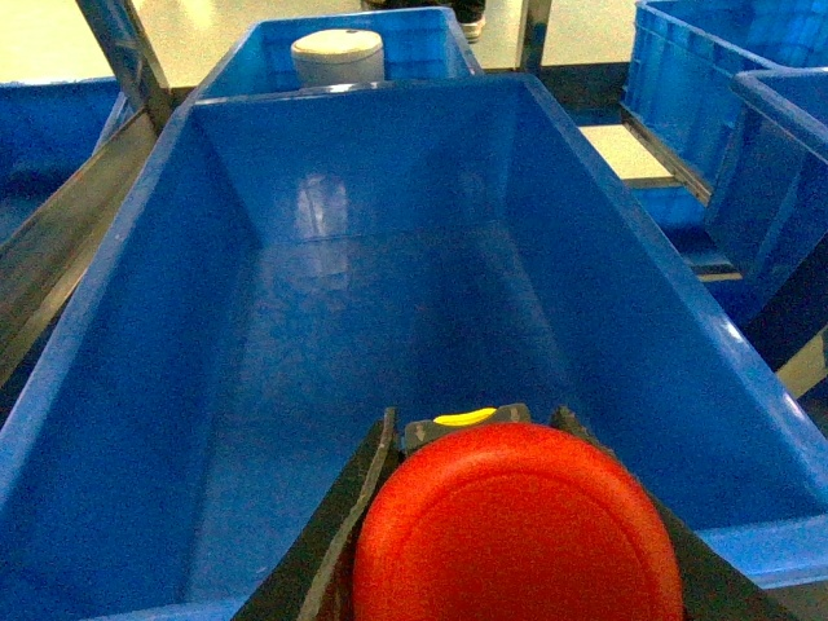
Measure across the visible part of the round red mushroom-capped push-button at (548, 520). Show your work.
True size ≈ 3.6 cm
Edge pixels: (364, 520), (661, 520)
Size in pixels = 661 - 364 = 297 px
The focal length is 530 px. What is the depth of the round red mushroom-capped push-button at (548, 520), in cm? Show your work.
Distance = focal length * true size / size in pixels = 530 * 3.6 / 297 = 6.4 cm
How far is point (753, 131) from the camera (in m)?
0.52
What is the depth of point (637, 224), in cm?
33.3
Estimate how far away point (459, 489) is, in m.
0.06
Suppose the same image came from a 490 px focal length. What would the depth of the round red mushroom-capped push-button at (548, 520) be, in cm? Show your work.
Distance = focal length * true size / size in pixels = 490 * 3.6 / 297 = 5.9 cm
